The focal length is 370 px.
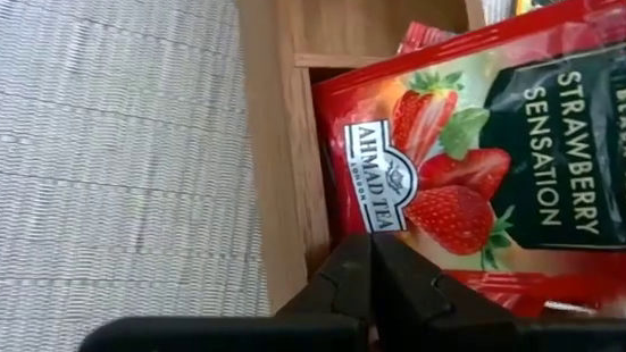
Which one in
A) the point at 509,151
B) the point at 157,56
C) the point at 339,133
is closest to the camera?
the point at 509,151

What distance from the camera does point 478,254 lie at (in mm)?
87

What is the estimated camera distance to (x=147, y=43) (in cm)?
13.3

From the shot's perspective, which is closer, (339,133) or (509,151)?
(509,151)

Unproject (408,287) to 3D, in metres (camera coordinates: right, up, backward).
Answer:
(0.018, -0.021, -0.069)

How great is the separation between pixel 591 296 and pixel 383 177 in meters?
0.05

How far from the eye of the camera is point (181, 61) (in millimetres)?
137

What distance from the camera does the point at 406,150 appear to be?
9.8cm

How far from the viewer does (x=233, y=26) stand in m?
0.14

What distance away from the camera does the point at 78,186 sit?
121 millimetres

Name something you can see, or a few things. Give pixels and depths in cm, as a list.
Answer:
- red strawberry sachet (478, 165): 8.7 cm
- brand logo (375, 178): 10.2 cm

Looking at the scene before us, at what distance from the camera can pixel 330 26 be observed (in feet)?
0.48

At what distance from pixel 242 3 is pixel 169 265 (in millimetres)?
97

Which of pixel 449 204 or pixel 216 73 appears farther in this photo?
pixel 216 73

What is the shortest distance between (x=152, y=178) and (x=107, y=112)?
0.085 feet

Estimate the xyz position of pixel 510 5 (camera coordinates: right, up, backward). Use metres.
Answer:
(0.112, 0.097, -0.203)

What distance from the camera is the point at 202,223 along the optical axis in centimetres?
13.3

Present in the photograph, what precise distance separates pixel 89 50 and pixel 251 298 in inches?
3.97
